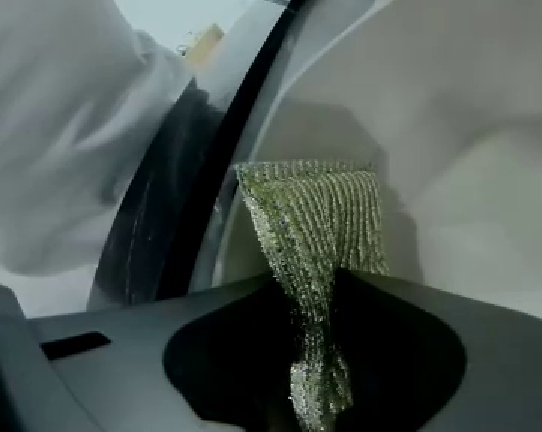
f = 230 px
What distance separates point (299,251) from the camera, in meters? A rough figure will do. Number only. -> 0.10
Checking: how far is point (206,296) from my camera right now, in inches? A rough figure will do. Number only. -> 3
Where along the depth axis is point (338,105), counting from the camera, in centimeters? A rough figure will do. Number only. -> 11
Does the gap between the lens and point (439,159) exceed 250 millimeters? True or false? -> false
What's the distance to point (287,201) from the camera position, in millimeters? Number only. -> 100
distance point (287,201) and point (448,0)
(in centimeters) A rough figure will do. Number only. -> 15
